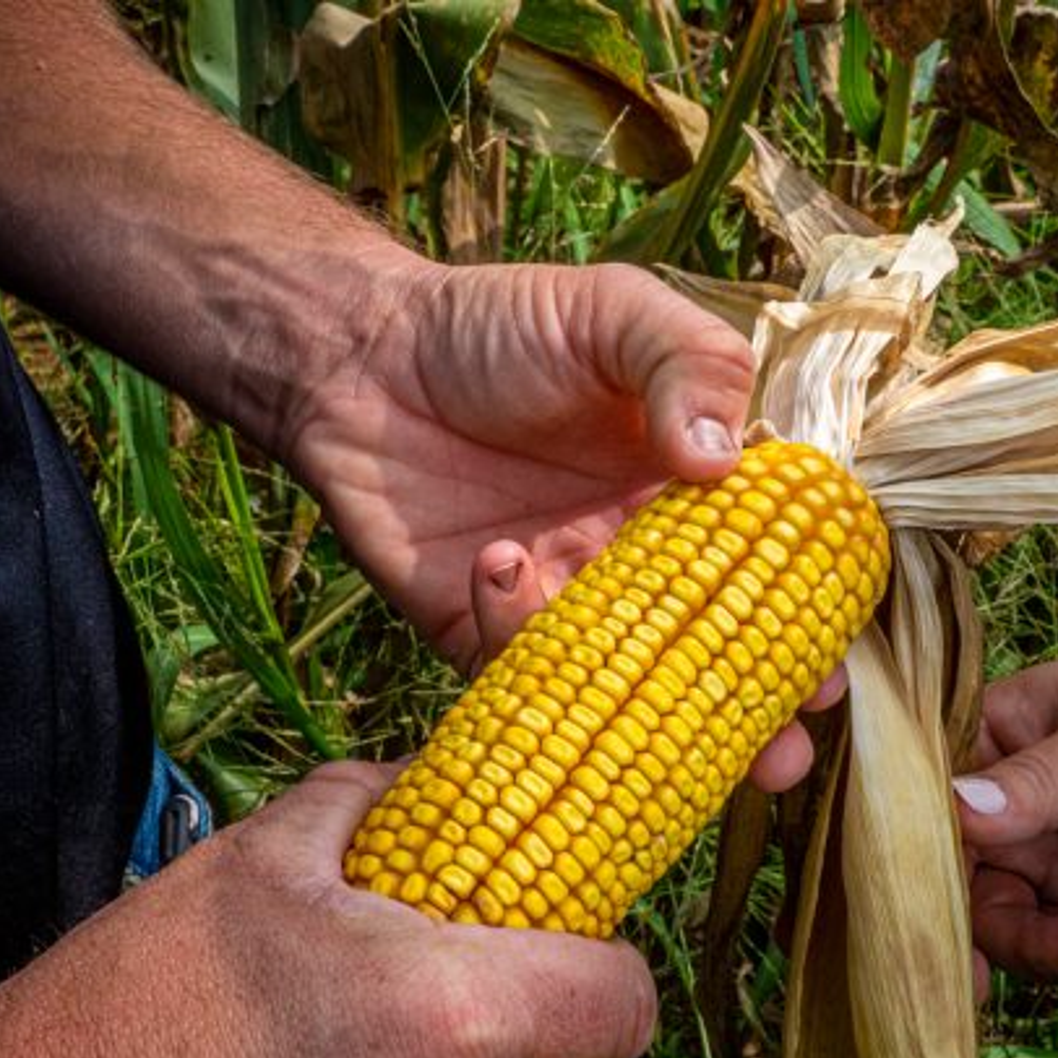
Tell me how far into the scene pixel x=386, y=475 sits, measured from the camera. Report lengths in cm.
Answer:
64.4 centimetres
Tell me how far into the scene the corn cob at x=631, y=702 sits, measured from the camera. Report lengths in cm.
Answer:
53.1 centimetres
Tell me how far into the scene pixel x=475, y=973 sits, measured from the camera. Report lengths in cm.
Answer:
48.8 centimetres
